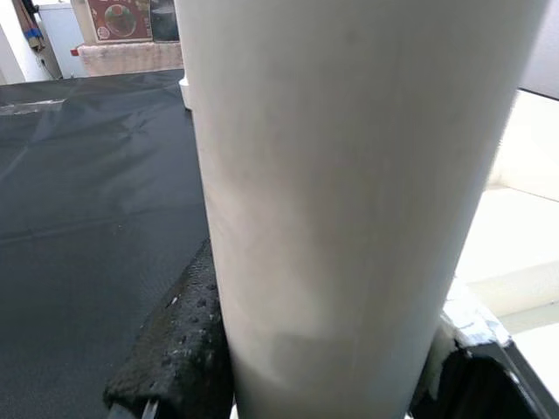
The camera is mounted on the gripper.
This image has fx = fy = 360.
Depth check: which is nearer the camera, the spot at pixel (150, 179) or the spot at pixel (446, 386)?
The spot at pixel (446, 386).
What's the distance from my viewpoint to the spot at pixel (214, 309)? Answer in mm. A rough figure will do. Spell it out.
Sixty-two millimetres.
Guess how far the spot at pixel (70, 346) is from the lens. Answer in mm. A rough figure will do. Spell it out.
Two hundred eight millimetres.
Say the depth of the spot at pixel (389, 391). Answer in mm. A rough figure will do. Spell it out.
Sixty millimetres.
Find the depth of the spot at pixel (138, 277). Answer in mm. A rough figure will do. Spell it out.
Two hundred fifty-seven millimetres.
how far is the spot at pixel (7, 250) from the spot at pixel (138, 277) in real life
Answer in mm. A rough figure will do. Spell it out.
One hundred twenty-two millimetres.
How far from the camera would you say the spot at pixel (7, 250) is? Answer in mm. A rough figure will do. Spell it out.
Two hundred eighty-six millimetres.
